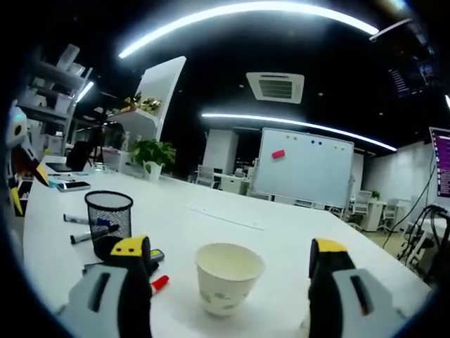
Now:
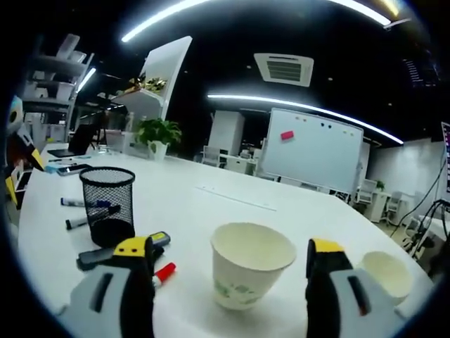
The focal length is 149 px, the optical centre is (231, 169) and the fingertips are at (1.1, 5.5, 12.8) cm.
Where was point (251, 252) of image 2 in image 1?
[228, 267]
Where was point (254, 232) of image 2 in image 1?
[232, 252]
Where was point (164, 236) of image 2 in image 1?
[158, 253]
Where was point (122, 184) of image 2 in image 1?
[122, 208]
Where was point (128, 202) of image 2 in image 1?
[127, 223]
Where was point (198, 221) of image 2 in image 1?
[190, 240]
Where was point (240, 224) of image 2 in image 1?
[221, 244]
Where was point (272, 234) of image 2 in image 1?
[248, 253]
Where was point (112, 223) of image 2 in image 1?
[113, 240]
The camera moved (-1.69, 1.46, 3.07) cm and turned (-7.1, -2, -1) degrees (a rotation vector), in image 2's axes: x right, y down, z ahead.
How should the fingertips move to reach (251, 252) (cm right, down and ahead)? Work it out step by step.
Match in image 1: (228, 267)
Lens distortion: too large to triangulate
Depth by eye ≈ 10.6 cm
Right of the camera ≈ 1.6 cm
Down from the camera ≈ 6.7 cm
Offset = (right, down, depth) − fingertips = (1.6, 6.7, 10.6) − (1.1, 5.5, 12.8) = (0.5, 1.2, -2.2) cm
Is that point where the fingertips would close? maybe
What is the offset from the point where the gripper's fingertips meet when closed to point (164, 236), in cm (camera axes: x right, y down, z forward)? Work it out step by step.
Match in image 1: (158, 253)
Lens distortion: too large to triangulate
Depth by eye ≈ 18.7 cm
Right of the camera ≈ -10.0 cm
Down from the camera ≈ 10.0 cm
Offset = (right, down, depth) − fingertips = (-10.0, 10.0, 18.7) − (1.1, 5.5, 12.8) = (-11.1, 4.5, 5.9) cm
Is that point where the fingertips would close? no
